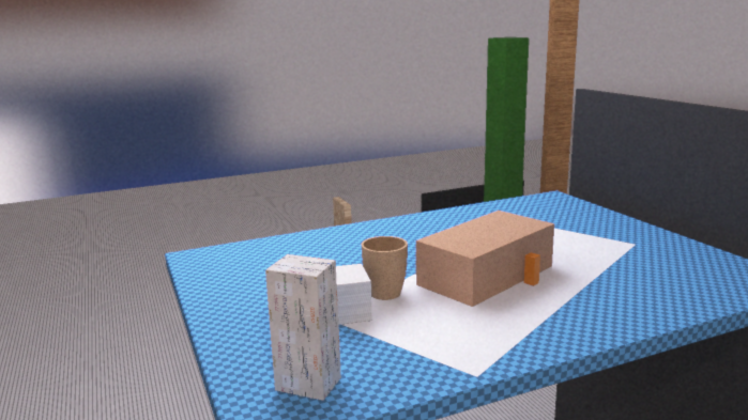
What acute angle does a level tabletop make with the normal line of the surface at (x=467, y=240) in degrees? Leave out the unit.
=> 90
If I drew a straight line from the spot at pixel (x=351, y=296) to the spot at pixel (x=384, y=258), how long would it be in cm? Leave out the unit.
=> 8.9
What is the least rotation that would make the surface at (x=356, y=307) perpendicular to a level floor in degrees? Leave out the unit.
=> 0
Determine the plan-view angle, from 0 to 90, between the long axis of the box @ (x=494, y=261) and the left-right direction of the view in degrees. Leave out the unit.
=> 43
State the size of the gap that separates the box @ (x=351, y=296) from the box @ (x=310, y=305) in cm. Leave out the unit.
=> 12.9
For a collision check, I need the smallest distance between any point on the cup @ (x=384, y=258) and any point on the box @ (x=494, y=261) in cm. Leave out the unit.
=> 2.3
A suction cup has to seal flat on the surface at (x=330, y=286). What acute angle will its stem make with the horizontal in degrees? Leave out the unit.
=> 0
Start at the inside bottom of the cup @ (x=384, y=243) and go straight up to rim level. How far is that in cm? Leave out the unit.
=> 8.6
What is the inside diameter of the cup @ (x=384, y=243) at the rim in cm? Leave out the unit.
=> 6.8
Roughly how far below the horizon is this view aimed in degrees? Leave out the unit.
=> 17
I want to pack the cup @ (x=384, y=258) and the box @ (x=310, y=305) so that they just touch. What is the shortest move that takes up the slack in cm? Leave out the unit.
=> 21.8
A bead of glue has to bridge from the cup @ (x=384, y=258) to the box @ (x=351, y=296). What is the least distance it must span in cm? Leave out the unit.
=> 0.9
